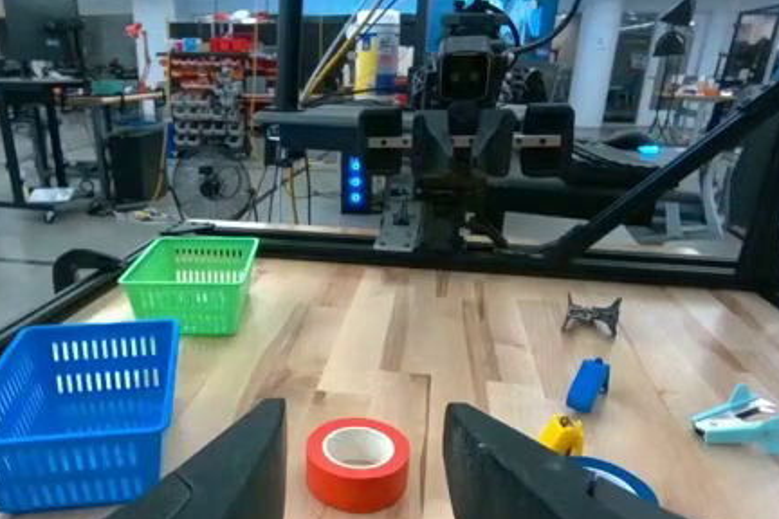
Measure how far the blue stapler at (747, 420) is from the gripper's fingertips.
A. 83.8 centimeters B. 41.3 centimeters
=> B
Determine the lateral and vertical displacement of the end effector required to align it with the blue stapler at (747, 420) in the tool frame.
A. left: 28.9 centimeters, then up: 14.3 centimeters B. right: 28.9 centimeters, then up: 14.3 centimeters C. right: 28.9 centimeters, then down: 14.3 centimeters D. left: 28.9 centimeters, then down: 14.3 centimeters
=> C
